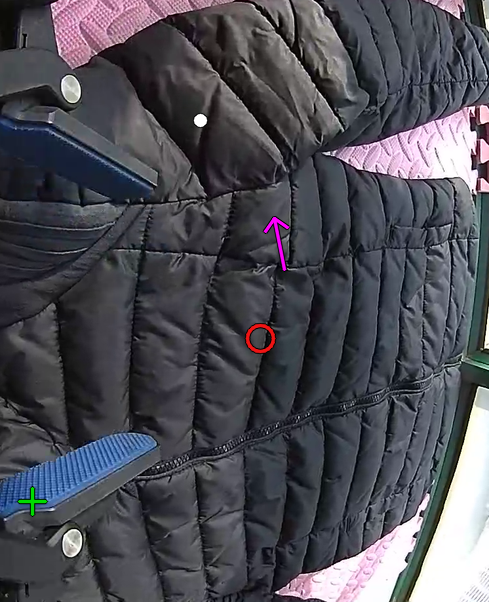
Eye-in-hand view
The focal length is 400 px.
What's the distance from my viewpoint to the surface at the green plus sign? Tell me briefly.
Estimated at 6.4 centimeters.
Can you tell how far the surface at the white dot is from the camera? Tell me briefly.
That's 19.1 centimeters.
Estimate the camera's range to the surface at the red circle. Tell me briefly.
I'd say 24.6 centimeters.
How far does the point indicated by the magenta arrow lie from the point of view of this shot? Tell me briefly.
It's roughly 23.0 centimeters from the lens.
